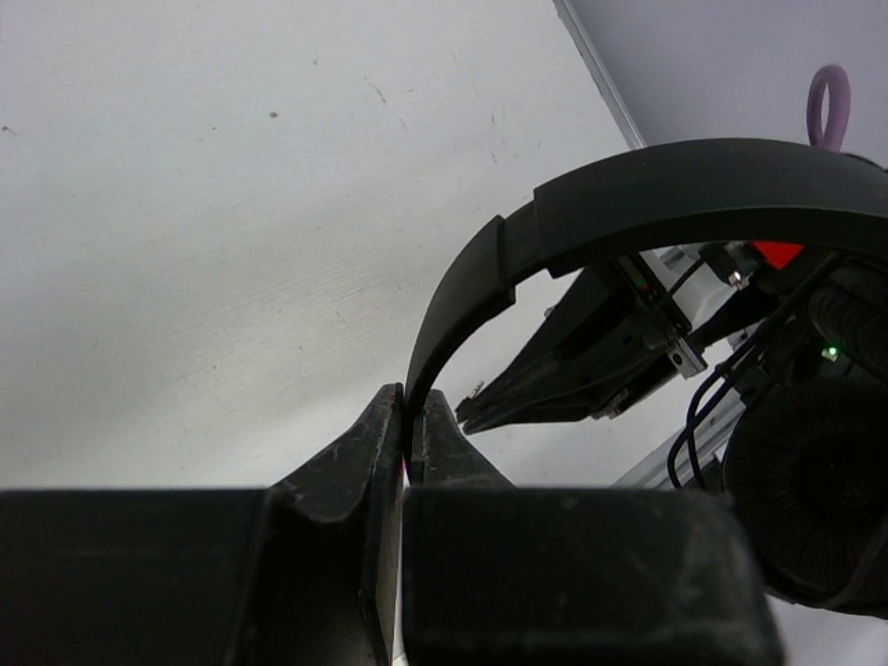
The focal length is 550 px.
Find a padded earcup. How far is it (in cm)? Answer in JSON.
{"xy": [806, 458], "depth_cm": 16.6}
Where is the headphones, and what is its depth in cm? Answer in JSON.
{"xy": [704, 190], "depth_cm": 8.3}
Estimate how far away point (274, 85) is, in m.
0.507
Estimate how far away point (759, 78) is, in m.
0.579
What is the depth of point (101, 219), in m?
0.435
